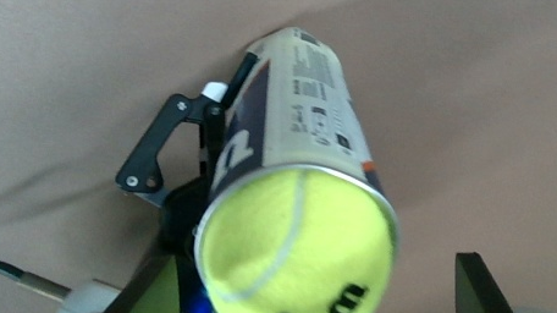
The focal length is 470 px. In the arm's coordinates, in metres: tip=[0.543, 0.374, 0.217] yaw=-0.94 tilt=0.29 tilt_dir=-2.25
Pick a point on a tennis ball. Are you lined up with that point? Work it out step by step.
Tennis ball: at (297, 257)
Going straight down, the gripper lands at: (317, 262)
Gap right in the image ≈ -0.006 m
Gap up in the image ≈ 0.012 m
Image right, in the arm's axes = (cos(yaw), sin(yaw)) = (cos(-0.94), sin(-0.94)) = (0.590, -0.808)
Image up, in the arm's axes = (-sin(yaw), cos(yaw)) = (0.808, 0.590)
Move = gap right × image right + gap up × image up = -0.006 × (0.590, -0.808) + 0.012 × (0.808, 0.590) = (0.006, 0.012) m
Target = tip + move = (0.543, 0.374) + (0.006, 0.012) = (0.549, 0.386) m
Distance to move = √(0.006² + 0.012²) = 0.013 m
Lined up (within 0.02 m)? 0.013 < 0.02, so yes
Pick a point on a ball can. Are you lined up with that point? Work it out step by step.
Ball can: at (302, 117)
Going straight down, the gripper lands at: (317, 262)
Gap right in the image ≈ -0.004 m
Gap up in the image ≈ 0.034 m
Image right, in the arm's axes = (cos(yaw), sin(yaw)) = (cos(-0.94), sin(-0.94)) = (0.590, -0.808)
Image up, in the arm's axes = (-sin(yaw), cos(yaw)) = (0.808, 0.590)
Move = gap right × image right + gap up × image up = -0.004 × (0.590, -0.808) + 0.034 × (0.808, 0.590) = (0.025, 0.023) m
Target = tip + move = (0.543, 0.374) + (0.025, 0.023) = (0.568, 0.397) m
Distance to move = √(0.025² + 0.023²) = 0.034 m
Lined up (within 0.02 m)? 0.034 ≥ 0.02, so no
